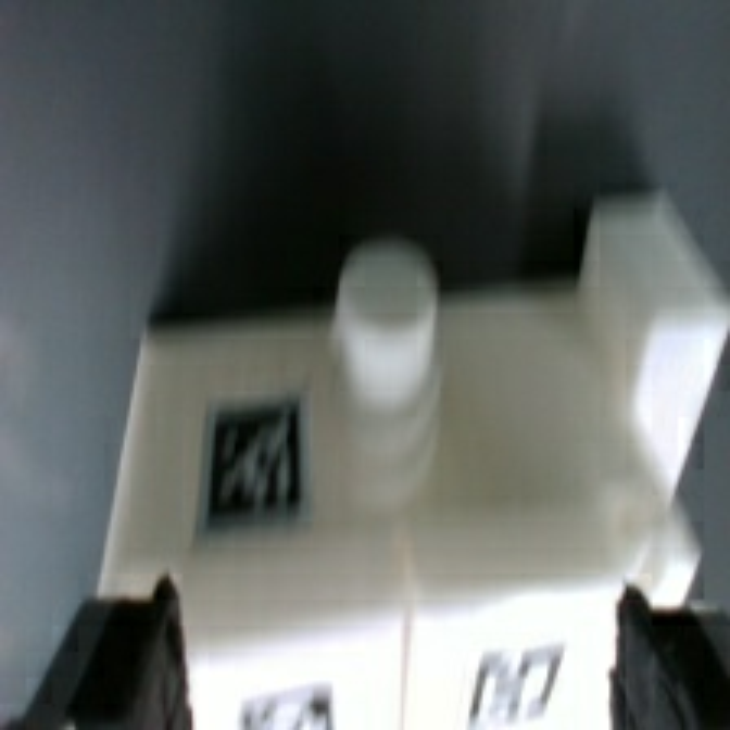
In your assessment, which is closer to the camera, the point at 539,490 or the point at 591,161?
the point at 539,490

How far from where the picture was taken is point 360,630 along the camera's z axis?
102 mm

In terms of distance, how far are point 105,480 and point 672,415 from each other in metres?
0.158

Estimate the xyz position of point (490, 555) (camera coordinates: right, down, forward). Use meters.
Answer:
(0.025, 0.023, 0.108)

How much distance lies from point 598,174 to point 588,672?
0.071 m

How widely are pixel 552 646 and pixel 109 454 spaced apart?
12.4 centimetres

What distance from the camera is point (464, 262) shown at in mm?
142

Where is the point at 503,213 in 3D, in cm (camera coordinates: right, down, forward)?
(3.6, -2.2, 13.7)

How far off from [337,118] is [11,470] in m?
0.111

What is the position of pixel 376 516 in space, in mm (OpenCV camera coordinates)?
(1, 19, 111)

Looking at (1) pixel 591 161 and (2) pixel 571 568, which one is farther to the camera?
(1) pixel 591 161

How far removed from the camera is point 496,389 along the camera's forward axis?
12.9 centimetres

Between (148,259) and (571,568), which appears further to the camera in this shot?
(148,259)

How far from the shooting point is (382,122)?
0.123 meters

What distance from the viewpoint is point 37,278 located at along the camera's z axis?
127mm

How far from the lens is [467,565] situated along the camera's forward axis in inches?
4.19

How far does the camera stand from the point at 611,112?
0.131 metres

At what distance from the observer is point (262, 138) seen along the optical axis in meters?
0.121

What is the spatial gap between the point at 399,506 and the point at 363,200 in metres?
0.045

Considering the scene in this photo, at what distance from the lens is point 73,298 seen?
0.130m

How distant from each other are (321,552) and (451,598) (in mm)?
27
